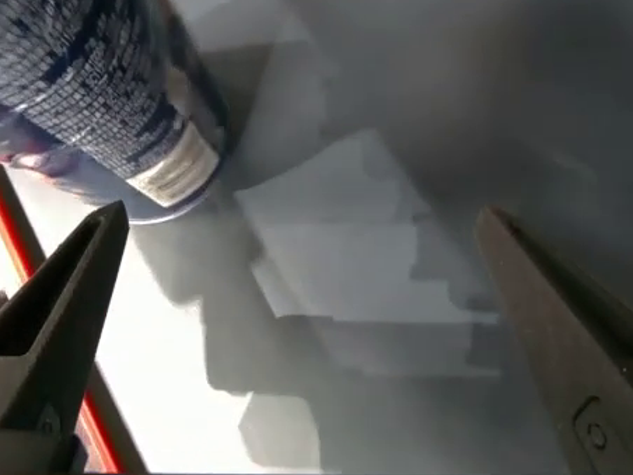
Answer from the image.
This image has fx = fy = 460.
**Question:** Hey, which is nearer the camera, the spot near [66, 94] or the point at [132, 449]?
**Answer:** The spot near [66, 94]

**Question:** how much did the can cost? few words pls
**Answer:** can't tell from the photo

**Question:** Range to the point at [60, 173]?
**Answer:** 11.3 cm

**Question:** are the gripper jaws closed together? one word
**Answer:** no

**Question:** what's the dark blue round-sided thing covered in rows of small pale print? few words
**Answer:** a can or similar container

